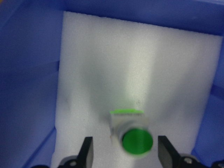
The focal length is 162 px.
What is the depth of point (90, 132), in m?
0.223
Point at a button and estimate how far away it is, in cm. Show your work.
Position in the image: (132, 131)
Edge pixels: (137, 128), (137, 154)
Apparent size = 154 − 128 = 26 px
Real size ≈ 2.8 cm
Distance from the camera = focal length × real size / apparent size = 162 × 2.8 / 26 = 17.4 cm
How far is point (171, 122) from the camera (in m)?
0.218
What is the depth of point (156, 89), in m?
0.208
